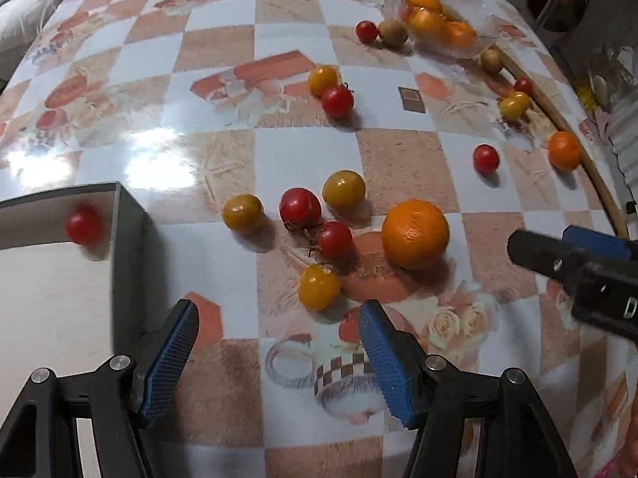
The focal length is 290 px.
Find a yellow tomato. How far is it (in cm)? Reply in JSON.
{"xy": [319, 287], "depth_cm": 13.5}
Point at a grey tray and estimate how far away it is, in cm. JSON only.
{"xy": [128, 216], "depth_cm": 13.9}
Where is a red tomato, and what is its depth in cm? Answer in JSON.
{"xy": [84, 225], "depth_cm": 14.2}
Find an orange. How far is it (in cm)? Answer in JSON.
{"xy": [415, 232], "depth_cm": 13.1}
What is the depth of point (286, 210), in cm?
14.8
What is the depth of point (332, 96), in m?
0.171
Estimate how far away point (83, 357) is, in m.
0.132
